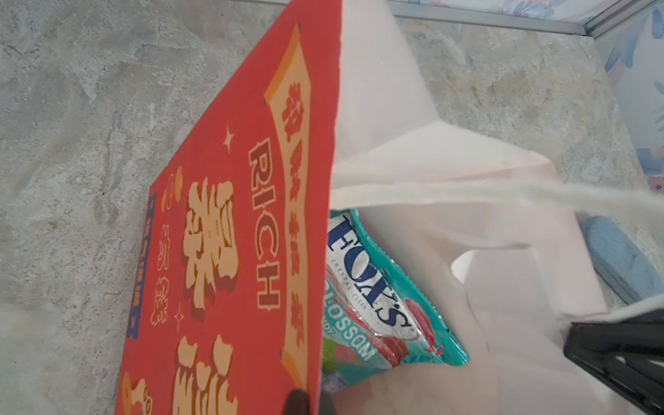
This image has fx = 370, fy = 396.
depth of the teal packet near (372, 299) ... 19.8 centimetres
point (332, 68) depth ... 8.8 centimetres
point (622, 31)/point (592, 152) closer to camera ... Point (592, 152)
